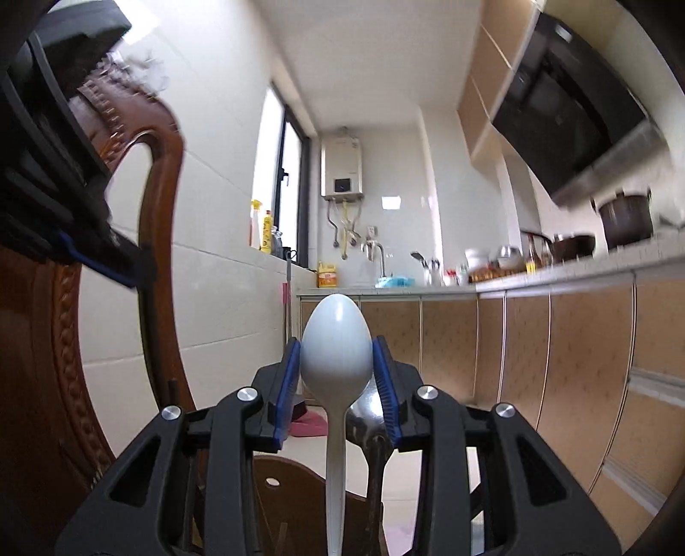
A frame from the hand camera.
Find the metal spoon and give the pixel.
(370, 421)
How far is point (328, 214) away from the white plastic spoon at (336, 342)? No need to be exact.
7 ft
